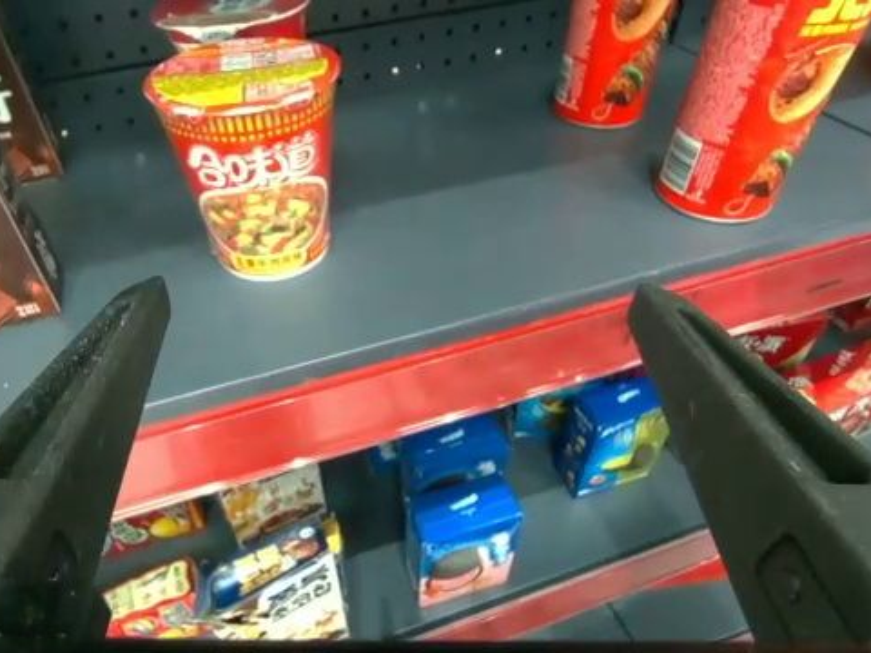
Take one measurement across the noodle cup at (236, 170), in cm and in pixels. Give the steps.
Actual span ≈ 12.0 cm
Edge pixels: (231, 271), (243, 41)
Span in pixels = √((243 − 231)² + (271 − 41)²) = 230 px
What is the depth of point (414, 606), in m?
0.618
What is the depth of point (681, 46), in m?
0.571
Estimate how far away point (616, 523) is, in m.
0.674
